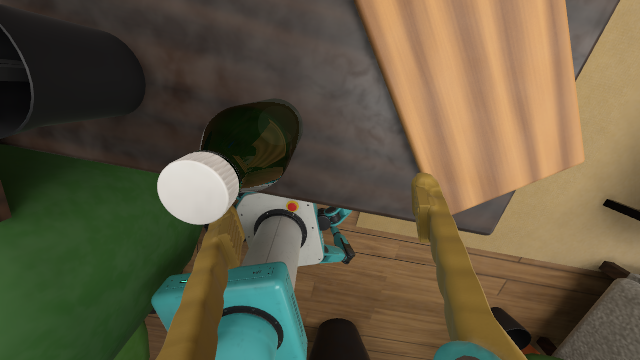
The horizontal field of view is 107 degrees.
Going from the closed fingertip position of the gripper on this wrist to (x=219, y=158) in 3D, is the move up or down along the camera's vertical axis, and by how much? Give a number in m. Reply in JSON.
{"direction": "up", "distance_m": 0.031}

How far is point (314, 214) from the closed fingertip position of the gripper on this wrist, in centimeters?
73.0

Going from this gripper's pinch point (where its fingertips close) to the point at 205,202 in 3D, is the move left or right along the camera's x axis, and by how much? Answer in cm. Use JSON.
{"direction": "left", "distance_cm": 5.8}

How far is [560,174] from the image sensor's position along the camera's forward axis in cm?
123.8

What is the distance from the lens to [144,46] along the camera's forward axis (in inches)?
11.25

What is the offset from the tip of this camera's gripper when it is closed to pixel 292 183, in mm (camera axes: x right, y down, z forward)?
(-43, -15, 172)

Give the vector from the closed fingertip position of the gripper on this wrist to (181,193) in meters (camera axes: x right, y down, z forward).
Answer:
(-0.068, -0.014, -0.063)

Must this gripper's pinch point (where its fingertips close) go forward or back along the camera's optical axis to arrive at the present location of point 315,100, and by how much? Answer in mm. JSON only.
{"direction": "forward", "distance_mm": 129}

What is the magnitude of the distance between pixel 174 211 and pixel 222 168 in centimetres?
3.2

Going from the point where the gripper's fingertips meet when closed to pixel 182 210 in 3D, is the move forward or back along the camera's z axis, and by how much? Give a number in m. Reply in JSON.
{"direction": "back", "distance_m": 0.060}

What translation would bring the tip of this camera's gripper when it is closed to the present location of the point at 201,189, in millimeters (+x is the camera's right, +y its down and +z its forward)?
(-58, -16, -64)

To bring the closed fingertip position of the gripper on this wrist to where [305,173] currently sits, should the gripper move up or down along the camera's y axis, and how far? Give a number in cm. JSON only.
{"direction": "up", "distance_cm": 2.9}

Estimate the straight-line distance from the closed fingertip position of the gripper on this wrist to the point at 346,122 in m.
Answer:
0.172

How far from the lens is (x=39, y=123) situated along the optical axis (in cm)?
20.6

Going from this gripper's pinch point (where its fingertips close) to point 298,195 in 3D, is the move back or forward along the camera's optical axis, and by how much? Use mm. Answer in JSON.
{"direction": "forward", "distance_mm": 178}

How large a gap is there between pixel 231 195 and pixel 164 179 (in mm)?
30

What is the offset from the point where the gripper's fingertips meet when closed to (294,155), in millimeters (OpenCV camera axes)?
(-38, -54, 156)

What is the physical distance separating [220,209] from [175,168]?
0.027 meters

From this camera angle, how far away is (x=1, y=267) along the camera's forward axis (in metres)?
0.320

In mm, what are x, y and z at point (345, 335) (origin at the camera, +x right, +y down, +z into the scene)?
(162, 986, 1505)
